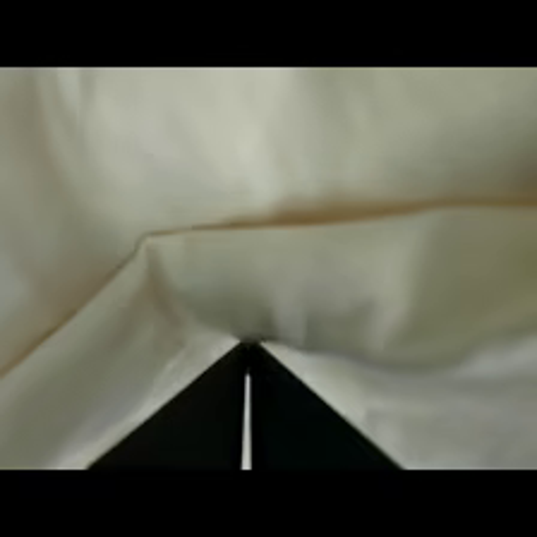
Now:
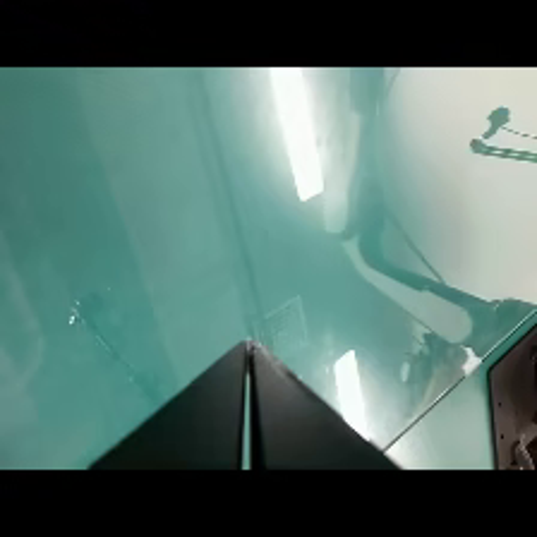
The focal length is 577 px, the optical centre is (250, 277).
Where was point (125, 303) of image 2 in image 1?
out of view
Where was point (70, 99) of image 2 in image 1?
out of view
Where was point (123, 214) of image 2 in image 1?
out of view
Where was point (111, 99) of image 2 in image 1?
out of view
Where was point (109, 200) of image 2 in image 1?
out of view
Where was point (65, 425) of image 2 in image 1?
out of view
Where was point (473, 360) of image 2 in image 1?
out of view
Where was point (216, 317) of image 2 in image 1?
out of view
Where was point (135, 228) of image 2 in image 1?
out of view
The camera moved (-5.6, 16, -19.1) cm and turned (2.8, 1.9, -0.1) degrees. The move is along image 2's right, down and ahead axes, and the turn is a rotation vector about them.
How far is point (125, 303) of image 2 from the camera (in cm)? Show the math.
In image 1: out of view, so can't triangulate
Depth ≈ 35.0 cm
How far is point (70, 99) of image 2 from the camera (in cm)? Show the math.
In image 1: out of view, so can't triangulate
Depth ≈ 30.6 cm
